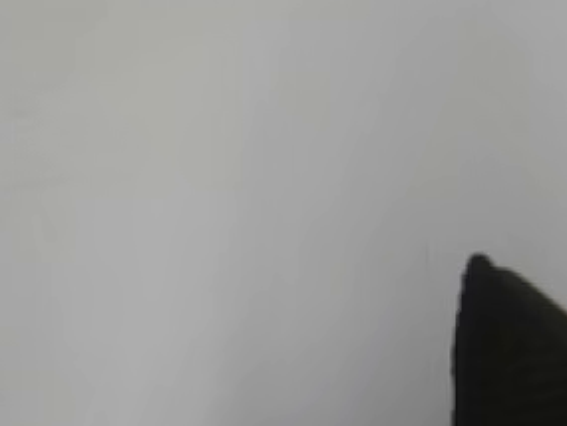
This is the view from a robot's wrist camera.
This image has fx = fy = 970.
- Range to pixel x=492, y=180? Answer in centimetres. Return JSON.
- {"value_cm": 37.7}
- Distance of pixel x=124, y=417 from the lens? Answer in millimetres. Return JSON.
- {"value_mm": 336}
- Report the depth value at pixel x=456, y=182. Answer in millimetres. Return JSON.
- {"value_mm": 377}
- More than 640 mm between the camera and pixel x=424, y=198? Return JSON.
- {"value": false}
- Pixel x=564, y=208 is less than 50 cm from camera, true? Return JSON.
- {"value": true}
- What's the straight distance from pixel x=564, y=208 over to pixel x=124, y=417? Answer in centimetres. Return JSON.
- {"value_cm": 17.6}
